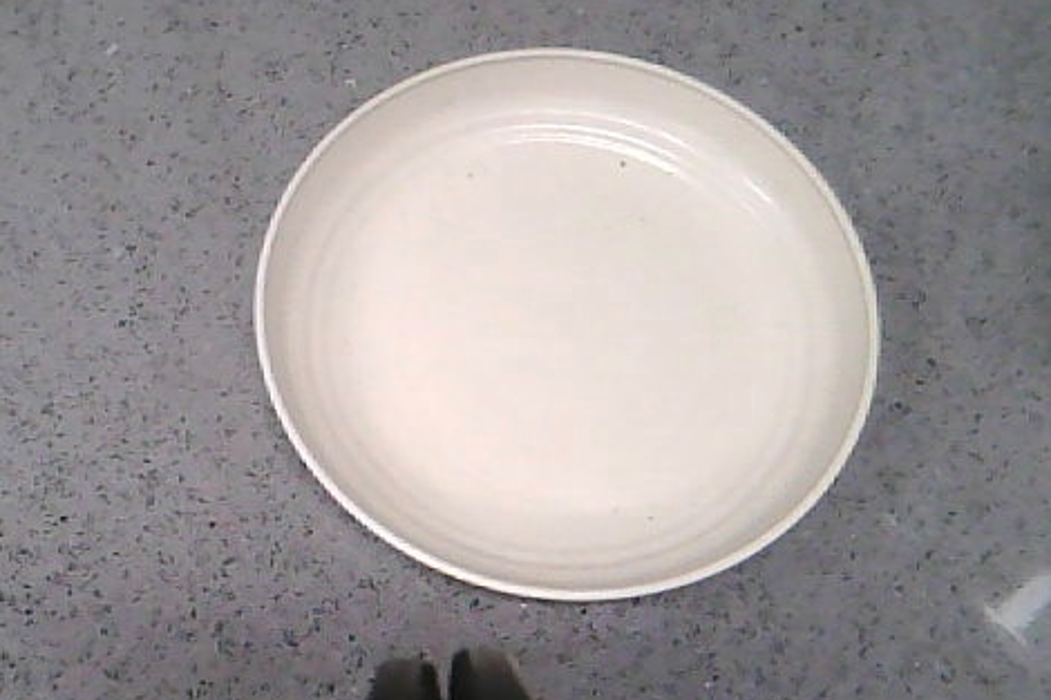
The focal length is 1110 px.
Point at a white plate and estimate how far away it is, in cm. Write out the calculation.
Pixel: (566, 309)
Opposite edges: (263, 249), (869, 400)
Apparent size = sqrt((869 - 263)^2 + (400 - 249)^2) = 625 px
Actual size: about 19.3 cm
Distance from the camera = focal length * actual size / apparent size = 1110 * 19.3 / 625 = 34.3 cm
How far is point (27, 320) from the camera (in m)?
0.375
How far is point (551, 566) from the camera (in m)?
0.330
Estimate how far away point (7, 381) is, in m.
0.367
